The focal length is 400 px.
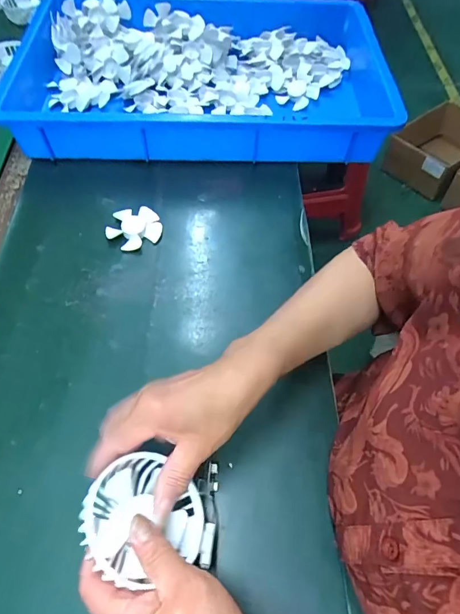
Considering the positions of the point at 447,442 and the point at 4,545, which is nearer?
the point at 447,442

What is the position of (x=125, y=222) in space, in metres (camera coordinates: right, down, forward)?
(-0.140, -0.112, 0.533)

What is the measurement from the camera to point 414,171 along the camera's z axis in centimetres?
149.5

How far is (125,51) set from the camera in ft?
2.204

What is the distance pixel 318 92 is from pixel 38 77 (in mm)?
462

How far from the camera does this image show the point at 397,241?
36.6 centimetres

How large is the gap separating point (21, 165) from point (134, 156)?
0.168 meters

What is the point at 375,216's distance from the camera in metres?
1.589

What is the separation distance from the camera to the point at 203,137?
556 millimetres

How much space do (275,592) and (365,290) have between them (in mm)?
274

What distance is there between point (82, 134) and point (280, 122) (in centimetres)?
27.2

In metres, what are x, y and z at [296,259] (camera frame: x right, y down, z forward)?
(0.086, -0.061, 0.520)

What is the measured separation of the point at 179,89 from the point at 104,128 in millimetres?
205

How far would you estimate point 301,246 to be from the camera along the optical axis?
53.1 centimetres

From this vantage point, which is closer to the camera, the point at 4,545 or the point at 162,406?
the point at 162,406

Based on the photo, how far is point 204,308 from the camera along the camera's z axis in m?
0.475

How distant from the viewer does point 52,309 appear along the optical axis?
46.6cm

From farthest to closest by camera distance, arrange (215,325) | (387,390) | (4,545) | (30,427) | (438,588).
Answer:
(215,325) > (30,427) > (4,545) > (387,390) > (438,588)

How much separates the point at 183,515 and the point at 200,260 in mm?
304

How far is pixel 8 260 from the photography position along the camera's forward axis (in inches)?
19.64

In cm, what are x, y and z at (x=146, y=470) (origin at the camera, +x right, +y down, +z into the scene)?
(-6.6, 13.1, 31.2)

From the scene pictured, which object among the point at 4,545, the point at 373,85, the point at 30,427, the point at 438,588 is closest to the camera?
the point at 438,588
